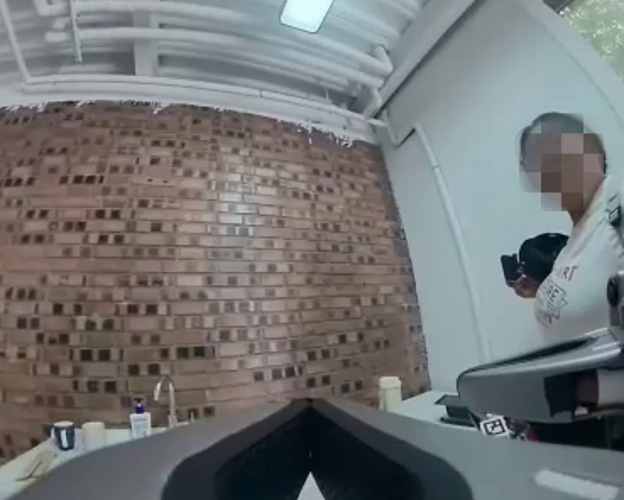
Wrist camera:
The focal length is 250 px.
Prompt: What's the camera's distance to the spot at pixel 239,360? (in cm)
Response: The spot at pixel 239,360 is at a depth of 97 cm.

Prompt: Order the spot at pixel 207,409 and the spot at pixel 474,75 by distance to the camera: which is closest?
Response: The nearer to the camera, of the spot at pixel 207,409 and the spot at pixel 474,75, is the spot at pixel 207,409.

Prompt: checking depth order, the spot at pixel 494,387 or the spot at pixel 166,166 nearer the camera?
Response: Out of the spot at pixel 494,387 and the spot at pixel 166,166, closest to the camera is the spot at pixel 494,387.

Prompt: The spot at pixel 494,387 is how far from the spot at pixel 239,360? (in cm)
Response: In the real scene, the spot at pixel 239,360 and the spot at pixel 494,387 are separated by 101 cm, point to point.

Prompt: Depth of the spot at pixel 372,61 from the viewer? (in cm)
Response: The spot at pixel 372,61 sits 142 cm from the camera.

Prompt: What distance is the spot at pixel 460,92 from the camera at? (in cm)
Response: Along the camera's viewing axis, the spot at pixel 460,92 is 129 cm out.

